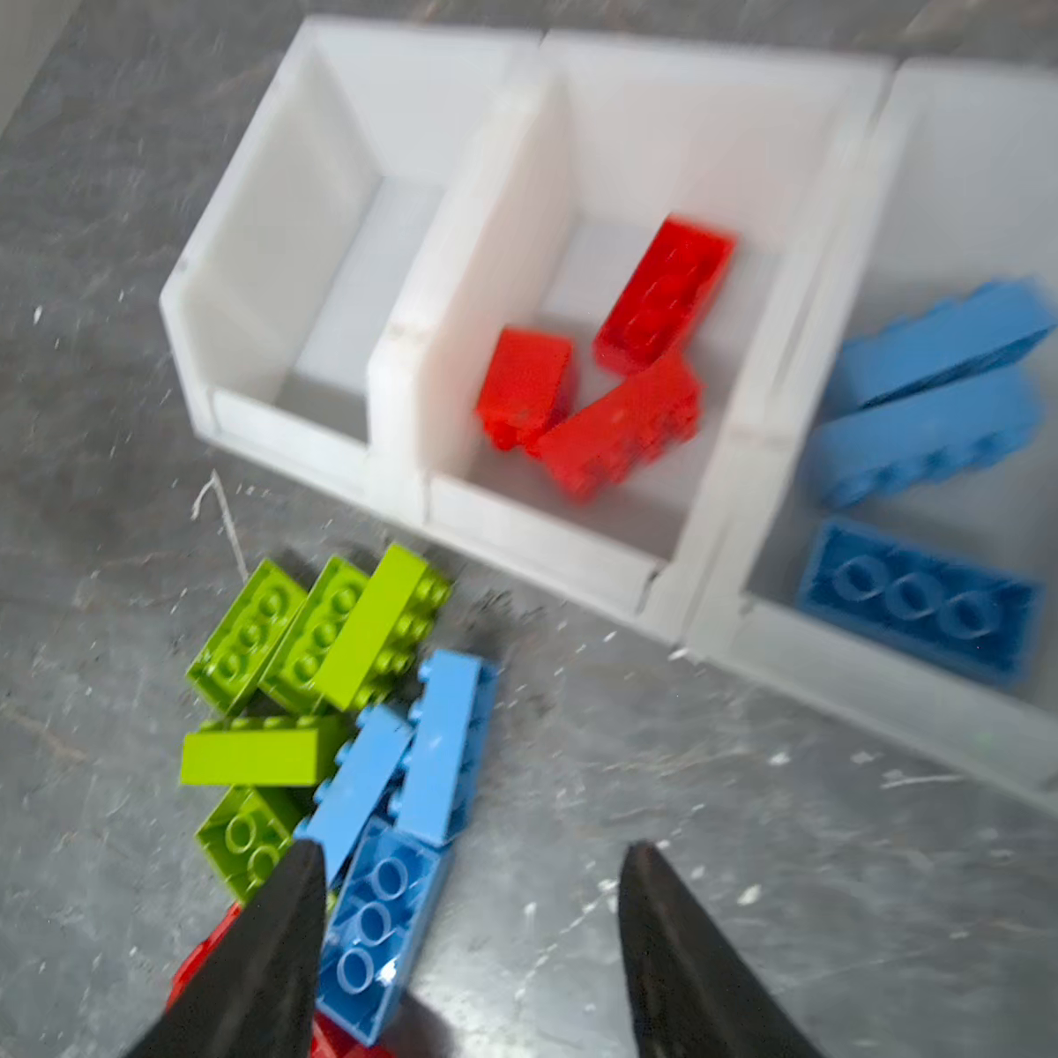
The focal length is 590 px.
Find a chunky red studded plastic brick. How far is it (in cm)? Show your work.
Location: (620, 431)
Endpoints: (552, 474), (699, 383)
Size in the image = sqrt((699 - 552)**2 + (474 - 383)**2) = 173 px
Real size ~ 6.3 cm
Depth = focal length * real size / size in the image = 590 * 6.3 / 173 = 21.5 cm
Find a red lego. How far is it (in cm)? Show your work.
Location: (661, 306)
Endpoints: (622, 374), (706, 229)
Size in the image = sqrt((706 - 622)**2 + (374 - 229)**2) = 168 px
Real size ~ 6.7 cm
Depth = focal length * real size / size in the image = 590 * 6.7 / 168 = 23.5 cm
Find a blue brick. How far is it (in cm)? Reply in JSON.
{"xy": [943, 607], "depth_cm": 19.1}
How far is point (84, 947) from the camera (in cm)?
27.5
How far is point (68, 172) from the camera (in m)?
0.428
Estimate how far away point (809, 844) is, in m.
0.208
